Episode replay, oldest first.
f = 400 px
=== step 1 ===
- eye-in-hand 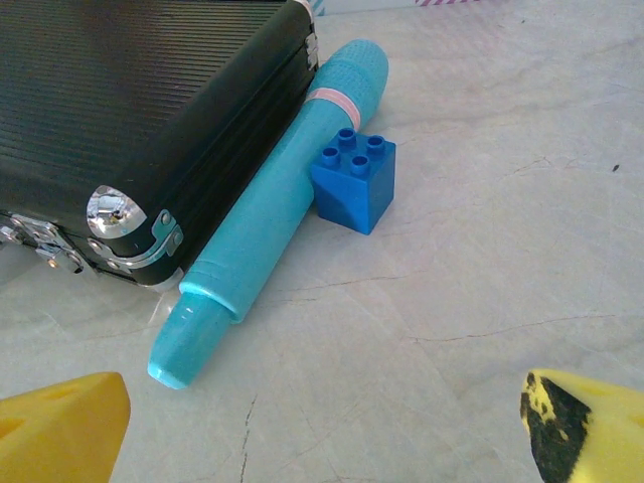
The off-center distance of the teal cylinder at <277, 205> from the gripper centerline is 2.1cm to the left.
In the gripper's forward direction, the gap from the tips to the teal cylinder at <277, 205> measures 10.7cm.
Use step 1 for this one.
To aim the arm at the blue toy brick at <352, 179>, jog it 1.5cm to the right and 1.7cm up.
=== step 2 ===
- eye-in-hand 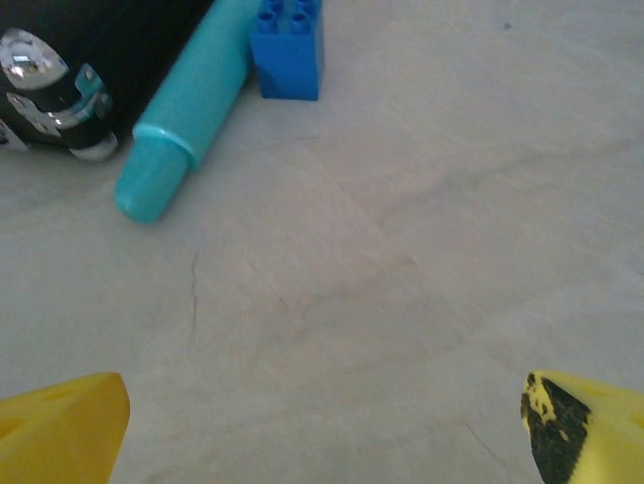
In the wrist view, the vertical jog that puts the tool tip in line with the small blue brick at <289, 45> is 7.4cm up.
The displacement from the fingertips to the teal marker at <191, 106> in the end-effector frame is 6.0cm to the left, 4.9cm up and 12.2cm forward.
